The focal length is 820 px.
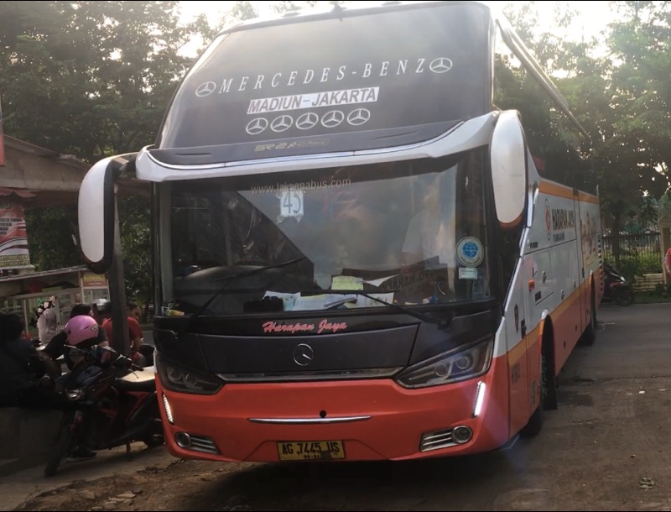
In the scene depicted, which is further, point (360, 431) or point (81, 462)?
point (81, 462)

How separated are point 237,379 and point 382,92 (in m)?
2.29

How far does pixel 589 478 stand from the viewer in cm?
605

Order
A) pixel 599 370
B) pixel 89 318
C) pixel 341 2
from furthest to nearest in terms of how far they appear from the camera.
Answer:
pixel 599 370 > pixel 89 318 > pixel 341 2

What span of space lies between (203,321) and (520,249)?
8.47 feet

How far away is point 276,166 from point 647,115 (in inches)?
702

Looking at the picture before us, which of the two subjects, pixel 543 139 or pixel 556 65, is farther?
pixel 556 65

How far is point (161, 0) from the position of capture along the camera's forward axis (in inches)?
645

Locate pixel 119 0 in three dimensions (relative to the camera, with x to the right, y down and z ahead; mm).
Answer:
(-4303, -5088, 16422)

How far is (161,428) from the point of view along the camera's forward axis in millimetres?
8219

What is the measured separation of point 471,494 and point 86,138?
1407 cm

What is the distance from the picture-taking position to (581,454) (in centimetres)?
682

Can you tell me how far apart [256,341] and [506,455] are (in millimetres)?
2620

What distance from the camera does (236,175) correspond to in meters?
5.66

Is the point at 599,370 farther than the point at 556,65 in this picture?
No

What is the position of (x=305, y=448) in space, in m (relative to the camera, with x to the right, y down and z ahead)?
(-0.19, 1.25, 5.36)

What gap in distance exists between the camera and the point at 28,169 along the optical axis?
9.19 meters

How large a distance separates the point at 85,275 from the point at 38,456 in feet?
12.5

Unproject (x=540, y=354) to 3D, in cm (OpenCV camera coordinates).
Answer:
(187, 90, 750)

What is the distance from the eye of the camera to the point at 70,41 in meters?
16.2

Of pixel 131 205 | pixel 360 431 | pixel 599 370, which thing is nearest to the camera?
pixel 360 431

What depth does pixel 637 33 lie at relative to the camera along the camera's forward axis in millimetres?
21484

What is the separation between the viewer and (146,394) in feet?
26.4
